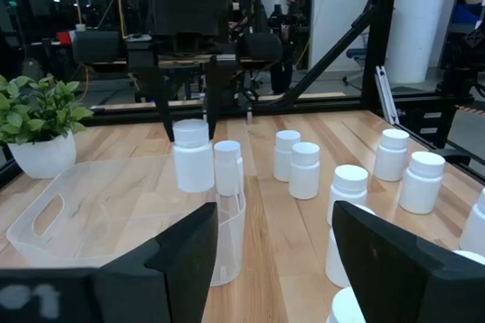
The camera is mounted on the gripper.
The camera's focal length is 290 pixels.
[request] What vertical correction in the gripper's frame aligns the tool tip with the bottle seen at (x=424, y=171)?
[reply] Move 2.7 in down.
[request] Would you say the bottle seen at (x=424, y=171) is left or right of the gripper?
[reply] Right, that's it.
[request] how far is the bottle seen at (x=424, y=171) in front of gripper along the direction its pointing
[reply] Roughly 8.6 in.
